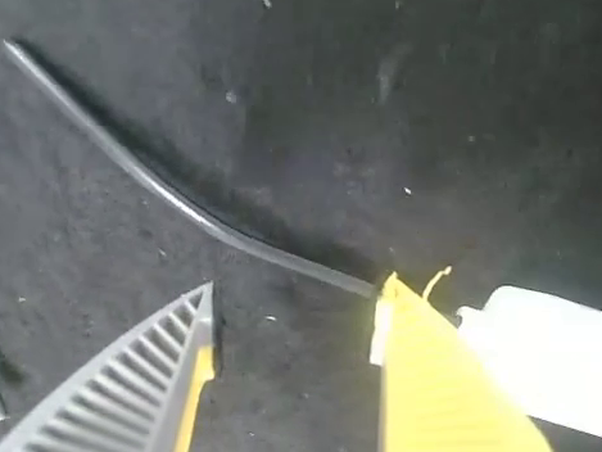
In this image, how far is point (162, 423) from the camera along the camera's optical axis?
0.294 ft

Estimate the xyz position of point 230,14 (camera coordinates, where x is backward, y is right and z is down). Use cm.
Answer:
(-13.1, -1.6, -4.8)

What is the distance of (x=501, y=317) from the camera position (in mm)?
166

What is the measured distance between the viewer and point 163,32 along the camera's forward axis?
0.132 metres

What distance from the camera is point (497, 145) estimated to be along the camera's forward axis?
15.0 centimetres

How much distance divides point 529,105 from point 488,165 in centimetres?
1.7

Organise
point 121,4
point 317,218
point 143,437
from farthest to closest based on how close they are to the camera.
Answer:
point 317,218, point 121,4, point 143,437

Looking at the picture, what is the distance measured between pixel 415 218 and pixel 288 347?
5.3 centimetres

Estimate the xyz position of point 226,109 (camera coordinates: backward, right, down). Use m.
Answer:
(-0.141, -0.018, -0.028)

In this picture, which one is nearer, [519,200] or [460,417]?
[460,417]

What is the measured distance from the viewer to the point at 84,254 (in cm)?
15.5

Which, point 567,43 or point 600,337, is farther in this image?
point 600,337

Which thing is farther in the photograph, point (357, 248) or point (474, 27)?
point (357, 248)

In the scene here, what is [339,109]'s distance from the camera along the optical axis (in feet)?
0.468

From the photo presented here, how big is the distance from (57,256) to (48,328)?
2.4cm

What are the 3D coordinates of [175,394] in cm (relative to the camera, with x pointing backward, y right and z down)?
(-9.7, -2.1, 2.8)

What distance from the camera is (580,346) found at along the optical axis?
16.6 centimetres

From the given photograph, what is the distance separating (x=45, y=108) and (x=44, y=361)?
76mm

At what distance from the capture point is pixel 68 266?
157 millimetres

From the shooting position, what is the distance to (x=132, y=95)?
0.452ft

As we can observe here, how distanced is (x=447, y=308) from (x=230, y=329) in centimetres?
6.3

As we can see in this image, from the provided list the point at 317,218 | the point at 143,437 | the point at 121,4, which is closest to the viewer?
the point at 143,437
